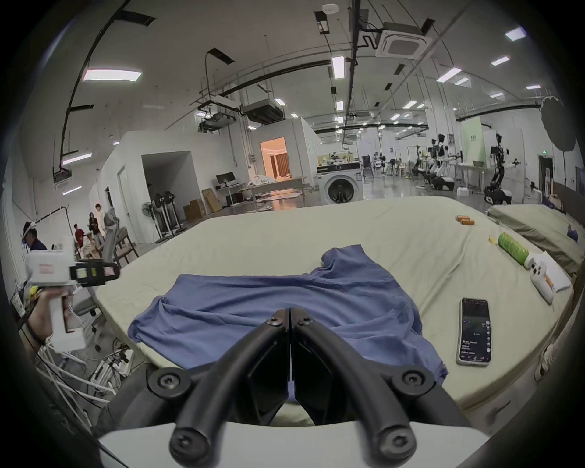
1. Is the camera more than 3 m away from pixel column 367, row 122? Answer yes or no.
yes
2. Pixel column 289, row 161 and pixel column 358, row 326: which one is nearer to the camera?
pixel column 358, row 326
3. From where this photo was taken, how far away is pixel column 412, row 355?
0.18 m
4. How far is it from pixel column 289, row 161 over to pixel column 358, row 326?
7.47 m
